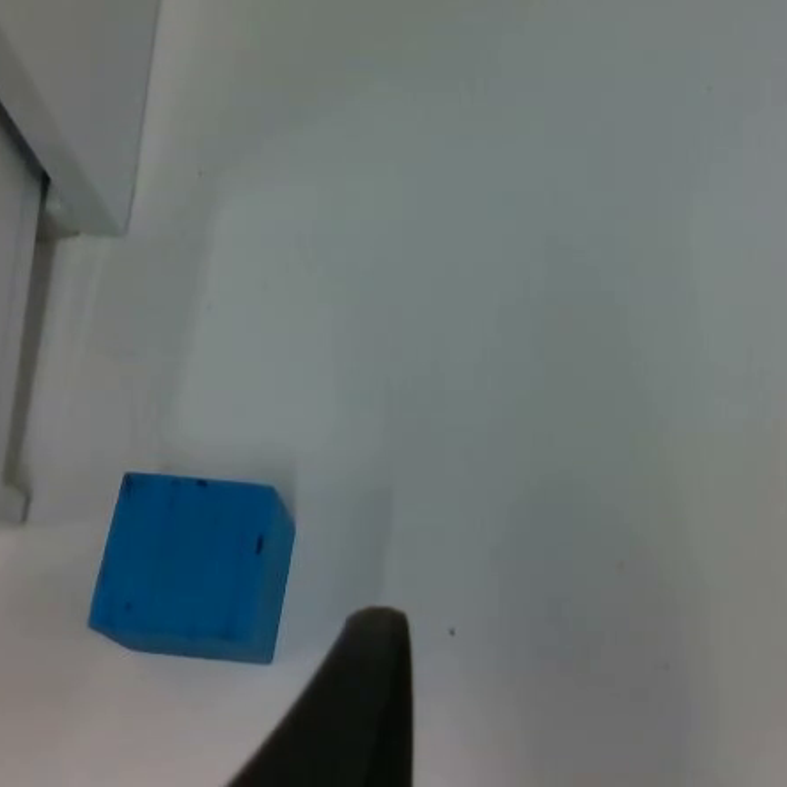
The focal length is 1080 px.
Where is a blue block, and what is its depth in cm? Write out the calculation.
Location: (197, 548)
Endpoints: (105, 554), (286, 580)
Size in the image = √((286 - 105)² + (580 - 554)²) = 183 px
True size ≈ 6.2 cm
Depth = focal length × true size / size in the image = 1080 × 6.2 / 183 = 36.6 cm
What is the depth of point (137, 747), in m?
0.367
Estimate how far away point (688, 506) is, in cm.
39.6
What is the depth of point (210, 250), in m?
0.446
